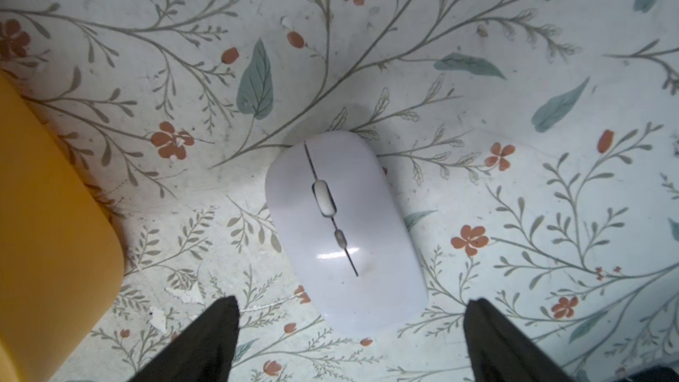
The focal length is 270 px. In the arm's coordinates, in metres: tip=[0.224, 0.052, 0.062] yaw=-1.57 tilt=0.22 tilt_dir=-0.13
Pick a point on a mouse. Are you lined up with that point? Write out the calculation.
Mouse: pixel (346, 241)
Going straight down, the gripper lands at: (354, 251)
Error right in the picture ≈ -0.004 m
Error up in the picture ≈ 0.005 m
Picture right, in the arm's axes = (cos(yaw), sin(yaw)) = (cos(-1.57), sin(-1.57)) = (0.001, -1.000)
Picture up, in the arm's axes = (-sin(yaw), cos(yaw)) = (1.000, 0.001)
Move = error right × picture right + error up × picture up = -0.004 × (0.001, -1.000) + 0.005 × (1.000, 0.001) = (0.005, 0.004) m
New position = tip + move = (0.224, 0.052) + (0.005, 0.004) = (0.229, 0.056) m
Distance to move = √(0.005² + 0.004²) = 0.006 m
Lined up (within 0.02 m)? 0.006 < 0.02, so yes
